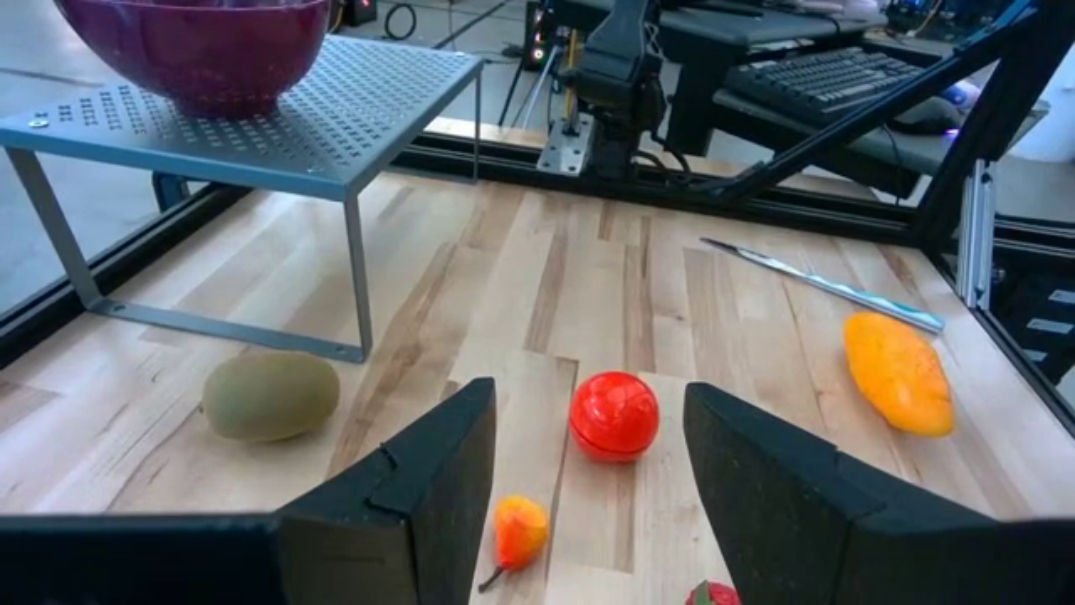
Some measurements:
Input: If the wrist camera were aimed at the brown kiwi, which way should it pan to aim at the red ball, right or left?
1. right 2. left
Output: 1. right
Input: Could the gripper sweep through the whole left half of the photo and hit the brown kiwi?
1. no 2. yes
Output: 2. yes
